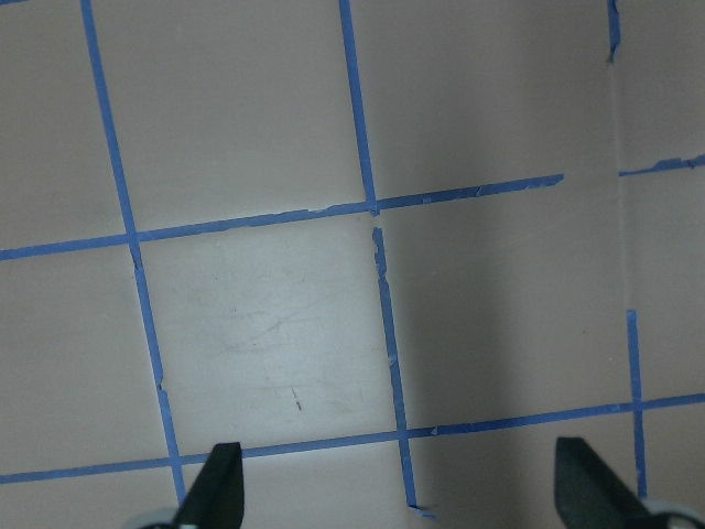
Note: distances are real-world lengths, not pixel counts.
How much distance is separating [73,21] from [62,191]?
0.526ft

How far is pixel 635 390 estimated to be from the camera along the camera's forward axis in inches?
20.45

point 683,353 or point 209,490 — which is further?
point 683,353

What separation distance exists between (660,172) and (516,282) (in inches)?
6.74

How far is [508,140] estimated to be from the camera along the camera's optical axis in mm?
488

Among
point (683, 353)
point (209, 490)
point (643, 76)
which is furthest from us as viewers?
point (683, 353)

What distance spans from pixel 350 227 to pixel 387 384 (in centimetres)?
16.4

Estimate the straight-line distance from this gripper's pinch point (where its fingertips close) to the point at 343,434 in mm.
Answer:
391

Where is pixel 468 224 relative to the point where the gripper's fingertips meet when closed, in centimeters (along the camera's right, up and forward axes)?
(9.8, 9.9, 33.9)

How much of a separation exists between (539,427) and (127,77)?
535 mm

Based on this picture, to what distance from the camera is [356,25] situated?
18.74 inches

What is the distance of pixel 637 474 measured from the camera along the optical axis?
0.53 m

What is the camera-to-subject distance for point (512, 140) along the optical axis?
1.600 feet

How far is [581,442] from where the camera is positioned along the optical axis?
0.14 m

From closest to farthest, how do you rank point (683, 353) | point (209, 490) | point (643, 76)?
1. point (209, 490)
2. point (643, 76)
3. point (683, 353)

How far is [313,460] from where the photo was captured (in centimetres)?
53.7

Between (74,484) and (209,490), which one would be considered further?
(74,484)

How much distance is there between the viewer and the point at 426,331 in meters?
0.52

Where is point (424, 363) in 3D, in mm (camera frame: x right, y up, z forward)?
(70, -98, 520)

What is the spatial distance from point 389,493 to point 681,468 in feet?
1.00

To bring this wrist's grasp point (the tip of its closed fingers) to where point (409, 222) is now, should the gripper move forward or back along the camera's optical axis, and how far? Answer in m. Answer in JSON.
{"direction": "forward", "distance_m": 0.340}

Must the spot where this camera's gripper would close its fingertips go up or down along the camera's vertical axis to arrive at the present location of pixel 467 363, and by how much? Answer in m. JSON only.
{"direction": "down", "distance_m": 0.041}

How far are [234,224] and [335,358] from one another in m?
0.17

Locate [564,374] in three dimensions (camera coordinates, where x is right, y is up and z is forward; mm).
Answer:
(212, -109, 518)

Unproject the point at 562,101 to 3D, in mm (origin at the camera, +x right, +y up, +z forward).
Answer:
(195, 155, 482)

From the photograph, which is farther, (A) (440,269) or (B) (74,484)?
(B) (74,484)

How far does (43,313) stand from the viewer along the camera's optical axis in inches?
20.47
